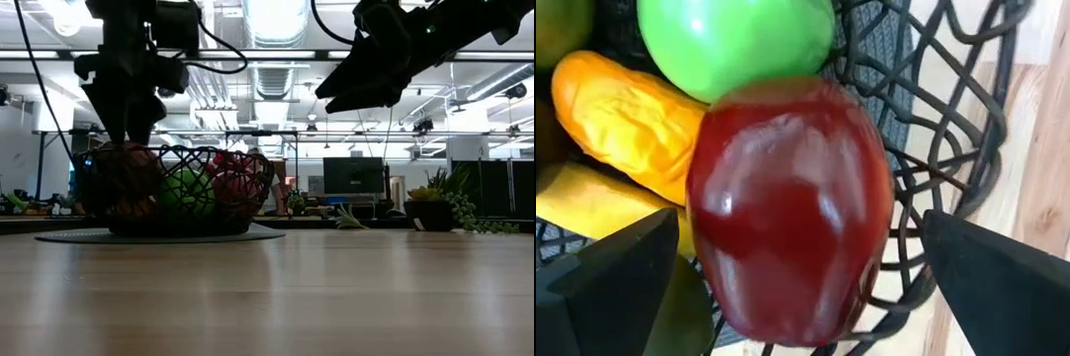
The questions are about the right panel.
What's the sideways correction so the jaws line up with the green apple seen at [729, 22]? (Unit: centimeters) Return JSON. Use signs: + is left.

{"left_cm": 2.4}

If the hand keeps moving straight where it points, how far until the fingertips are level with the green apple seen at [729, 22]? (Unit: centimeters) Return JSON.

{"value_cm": 3.0}

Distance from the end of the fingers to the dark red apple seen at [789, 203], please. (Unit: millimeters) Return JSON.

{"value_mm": 12}

